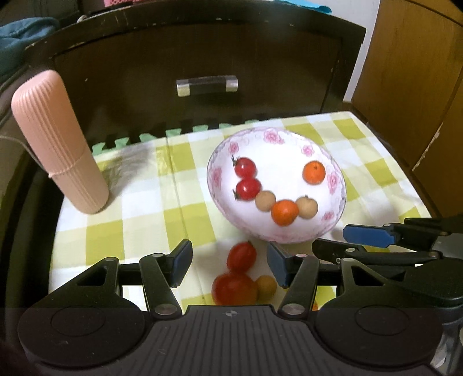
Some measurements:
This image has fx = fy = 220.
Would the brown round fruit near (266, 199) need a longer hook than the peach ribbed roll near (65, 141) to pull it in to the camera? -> Yes.
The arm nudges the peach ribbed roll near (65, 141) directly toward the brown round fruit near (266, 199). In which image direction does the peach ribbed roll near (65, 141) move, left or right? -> Right.
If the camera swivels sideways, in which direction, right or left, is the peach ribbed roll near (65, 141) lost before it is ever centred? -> Right.
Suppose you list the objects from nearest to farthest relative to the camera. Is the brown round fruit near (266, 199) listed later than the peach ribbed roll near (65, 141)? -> Yes.
